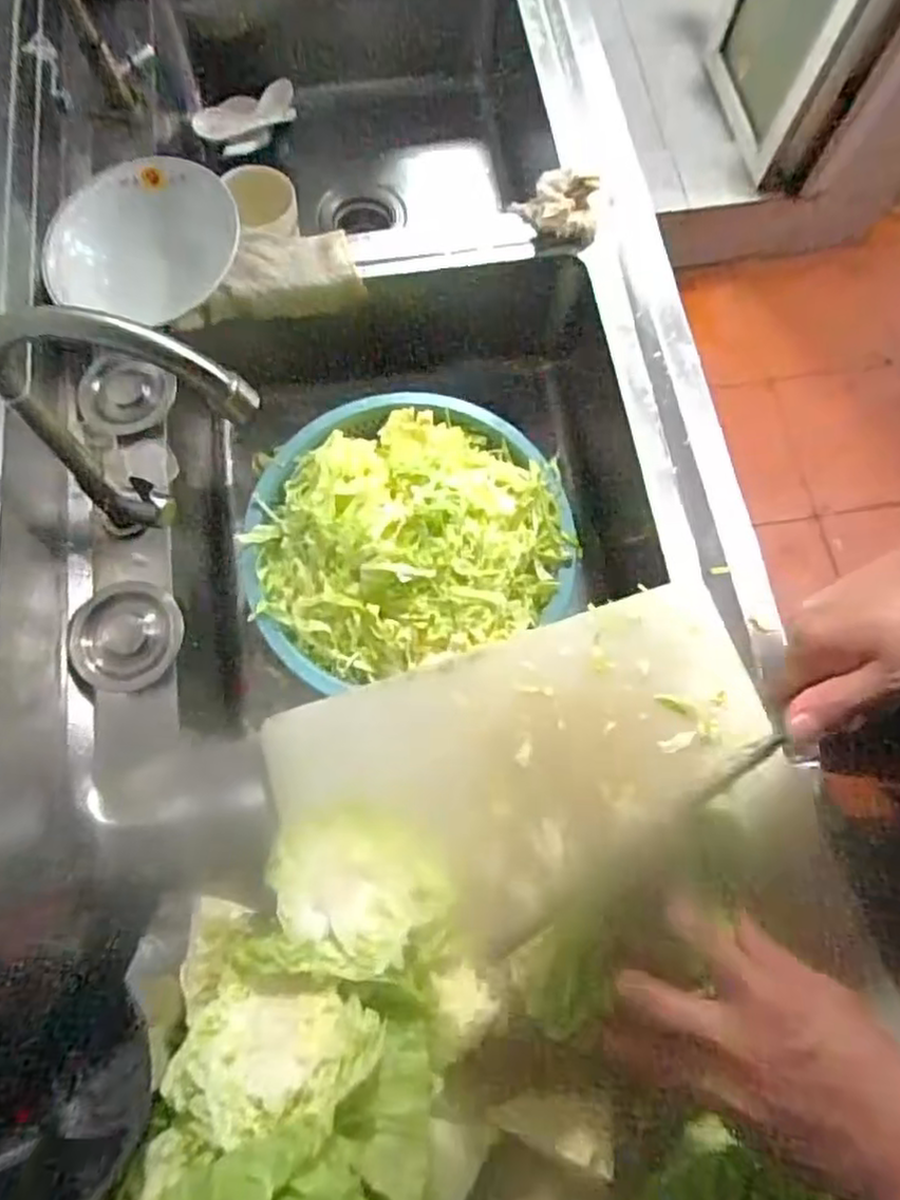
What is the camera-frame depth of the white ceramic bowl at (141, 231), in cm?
63.3
